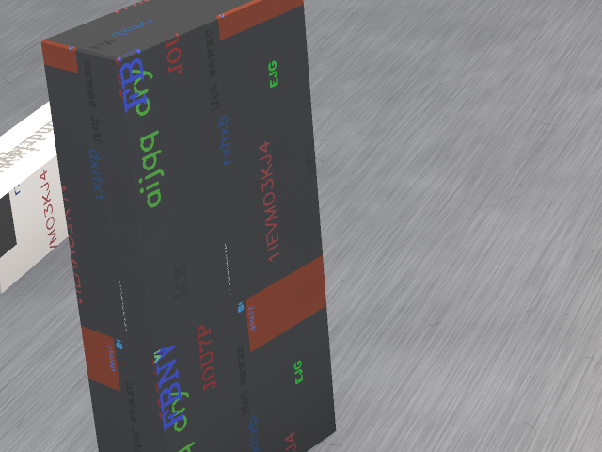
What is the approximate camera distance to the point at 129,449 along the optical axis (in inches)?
24.55

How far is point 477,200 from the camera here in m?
0.862

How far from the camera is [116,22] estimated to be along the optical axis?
583 millimetres

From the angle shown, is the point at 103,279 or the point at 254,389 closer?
the point at 103,279

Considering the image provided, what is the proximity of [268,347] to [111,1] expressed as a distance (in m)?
0.585

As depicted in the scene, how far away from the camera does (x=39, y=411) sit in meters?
0.713

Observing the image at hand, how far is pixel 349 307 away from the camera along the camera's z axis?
2.535 ft

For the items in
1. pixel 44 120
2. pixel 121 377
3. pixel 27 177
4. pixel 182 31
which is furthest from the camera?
pixel 44 120

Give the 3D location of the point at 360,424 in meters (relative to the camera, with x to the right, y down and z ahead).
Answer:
(0.022, 0.074, 0.687)

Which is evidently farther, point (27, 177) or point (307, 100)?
point (27, 177)

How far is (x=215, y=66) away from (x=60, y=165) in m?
0.059

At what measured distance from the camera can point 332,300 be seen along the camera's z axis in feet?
2.557

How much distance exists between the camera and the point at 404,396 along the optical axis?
2.304 feet

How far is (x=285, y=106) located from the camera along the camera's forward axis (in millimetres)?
617

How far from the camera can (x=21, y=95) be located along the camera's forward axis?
103.6 cm

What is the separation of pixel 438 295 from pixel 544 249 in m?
0.062

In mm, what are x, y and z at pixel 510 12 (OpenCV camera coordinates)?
(126, -129, 1104)

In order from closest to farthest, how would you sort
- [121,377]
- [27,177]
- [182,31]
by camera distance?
[182,31], [121,377], [27,177]

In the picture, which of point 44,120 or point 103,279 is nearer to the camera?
point 103,279

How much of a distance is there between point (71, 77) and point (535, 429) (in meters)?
0.225

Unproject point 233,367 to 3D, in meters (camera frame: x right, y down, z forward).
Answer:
(-0.023, 0.049, 0.627)

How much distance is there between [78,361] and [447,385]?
0.153m

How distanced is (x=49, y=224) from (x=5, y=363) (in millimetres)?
105
